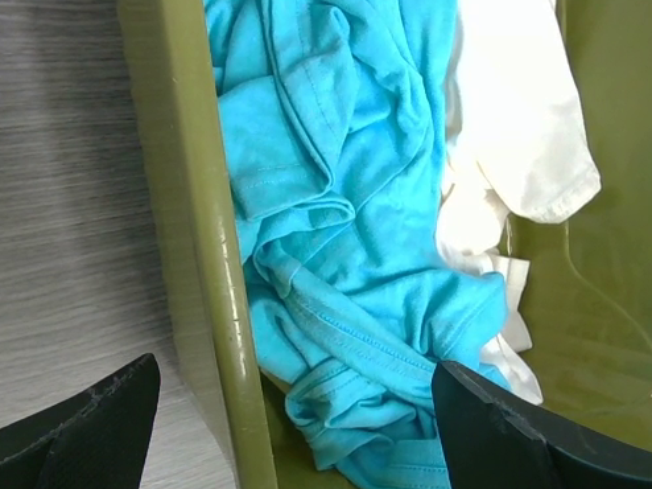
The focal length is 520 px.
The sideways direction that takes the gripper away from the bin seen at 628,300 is left.
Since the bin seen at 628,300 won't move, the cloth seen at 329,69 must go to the right in the image to meet it.
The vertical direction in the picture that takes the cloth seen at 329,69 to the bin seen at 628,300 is down.
